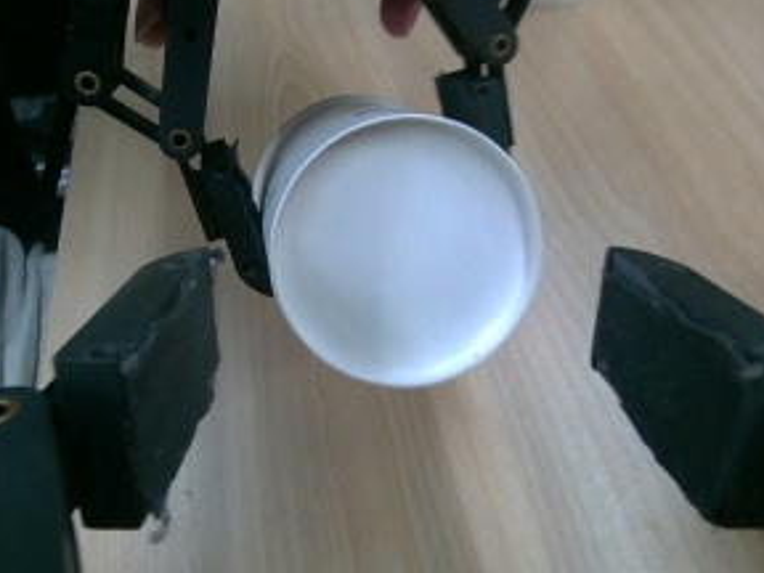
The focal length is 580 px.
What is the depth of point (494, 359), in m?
0.21
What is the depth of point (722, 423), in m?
0.07
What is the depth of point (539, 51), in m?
0.30
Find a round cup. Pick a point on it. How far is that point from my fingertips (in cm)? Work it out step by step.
Where the fingertips would meet: at (405, 287), depth ≈ 11.2 cm
Round cup: at (396, 202), depth ≈ 9.5 cm
Ahead = object depth - fingertip depth = 9.5 - 11.2 = -1.7 cm
Right of the fingertips ≈ -0.3 cm
Down from the fingertips ≈ -1.5 cm
Distance = sqrt(ahead^2 + right^2 + down^2) = sqrt((-1.7)^2 + (-0.3)^2 + (-1.5)^2) = 2.3 cm
